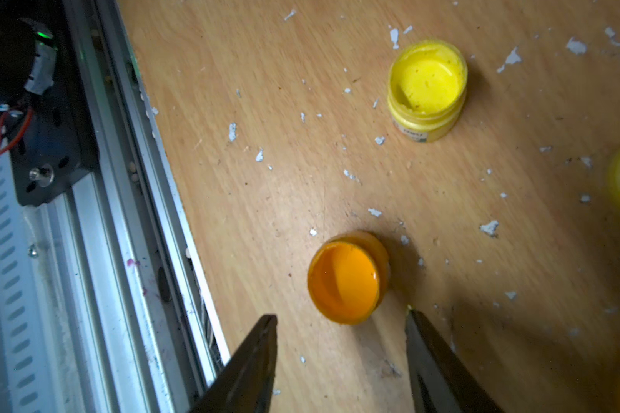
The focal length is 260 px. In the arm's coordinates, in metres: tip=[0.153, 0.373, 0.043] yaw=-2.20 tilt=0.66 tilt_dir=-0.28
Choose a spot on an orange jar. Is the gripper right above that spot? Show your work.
Orange jar: at (345, 277)
Going straight down, the gripper lands at: (340, 320)
Error right in the image ≈ 0.002 m
Error up in the image ≈ 0.015 m
Image right, in the arm's axes = (cos(yaw), sin(yaw)) = (cos(-2.20), sin(-2.20)) = (-0.589, -0.808)
Image up, in the arm's axes = (-sin(yaw), cos(yaw)) = (0.808, -0.589)
Move = error right * image right + error up * image up = 0.002 * (-0.589, -0.808) + 0.015 * (0.808, -0.589) = (0.011, -0.010) m
New position = tip + move = (0.153, 0.373) + (0.011, -0.010) = (0.164, 0.363) m
Length of the move = sqrt(0.011^2 + (-0.010)^2) = 0.015 m
Lined up (within 0.02 m)? 0.015 < 0.02, so yes
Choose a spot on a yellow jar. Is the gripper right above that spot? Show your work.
Yellow jar: at (426, 90)
Going straight down, the gripper lands at: (340, 320)
Error right in the image ≈ 0.035 m
Error up in the image ≈ 0.086 m
Image right, in the arm's axes = (cos(yaw), sin(yaw)) = (cos(-2.20), sin(-2.20)) = (-0.589, -0.808)
Image up, in the arm's axes = (-sin(yaw), cos(yaw)) = (0.808, -0.589)
Move = error right * image right + error up * image up = 0.035 * (-0.589, -0.808) + 0.086 * (0.808, -0.589) = (0.049, -0.079) m
New position = tip + move = (0.153, 0.373) + (0.049, -0.079) = (0.202, 0.294) m
Length of the move = sqrt(0.049^2 + (-0.079)^2) = 0.093 m
Lined up (within 0.02 m)? 0.093 >= 0.02, so no
